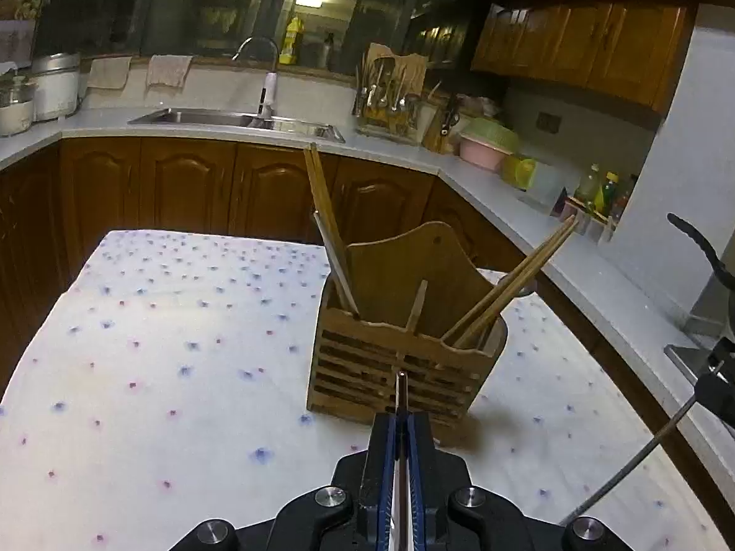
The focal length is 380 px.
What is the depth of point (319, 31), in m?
1.34
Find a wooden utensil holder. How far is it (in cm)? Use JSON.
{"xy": [358, 357], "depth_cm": 30.7}
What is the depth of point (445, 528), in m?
0.07
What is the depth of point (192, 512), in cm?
22.9
